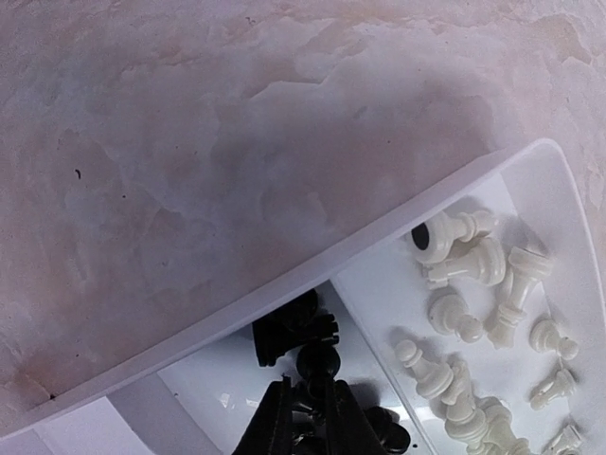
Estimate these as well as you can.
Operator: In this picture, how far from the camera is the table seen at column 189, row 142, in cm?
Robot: The table seen at column 189, row 142 sits about 11.2 centimeters away.
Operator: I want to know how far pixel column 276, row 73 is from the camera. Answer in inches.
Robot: That's 4.4 inches.
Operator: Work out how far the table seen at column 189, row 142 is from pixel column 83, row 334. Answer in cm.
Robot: Approximately 9.1 centimeters.
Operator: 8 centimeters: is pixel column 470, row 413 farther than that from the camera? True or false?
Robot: true
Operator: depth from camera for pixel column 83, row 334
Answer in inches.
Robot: I'd say 4.5 inches.
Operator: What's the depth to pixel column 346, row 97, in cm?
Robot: 11.3 centimeters.
